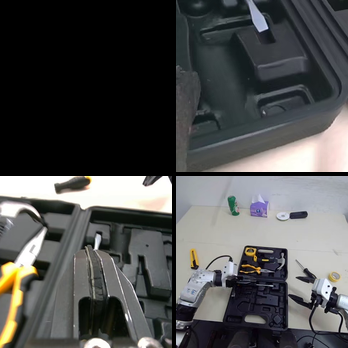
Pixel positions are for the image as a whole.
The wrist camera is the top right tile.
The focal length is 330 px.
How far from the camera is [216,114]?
0.533 feet

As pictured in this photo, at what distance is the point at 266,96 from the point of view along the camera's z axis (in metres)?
0.170

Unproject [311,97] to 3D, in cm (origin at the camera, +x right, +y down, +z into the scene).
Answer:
(2.5, 0.6, 17.0)

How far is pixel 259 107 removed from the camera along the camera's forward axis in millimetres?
166

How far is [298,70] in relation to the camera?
173 millimetres

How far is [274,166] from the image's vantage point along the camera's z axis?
16.0 cm

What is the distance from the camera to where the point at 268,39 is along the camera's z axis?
0.602ft

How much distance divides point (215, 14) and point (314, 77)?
0.072 m

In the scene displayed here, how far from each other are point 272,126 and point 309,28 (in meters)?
0.064

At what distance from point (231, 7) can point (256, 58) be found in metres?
0.045

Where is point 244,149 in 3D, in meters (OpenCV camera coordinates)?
(-0.007, 0.026, 0.145)

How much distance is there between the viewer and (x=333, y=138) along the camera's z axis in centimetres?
17.0

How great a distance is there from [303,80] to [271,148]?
39 millimetres

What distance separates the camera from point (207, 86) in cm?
17.1

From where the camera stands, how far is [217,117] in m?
0.162

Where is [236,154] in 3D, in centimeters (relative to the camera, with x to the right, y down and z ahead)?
(-1.0, 2.9, 14.7)

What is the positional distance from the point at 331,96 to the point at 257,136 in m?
0.040

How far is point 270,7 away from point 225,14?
28 millimetres
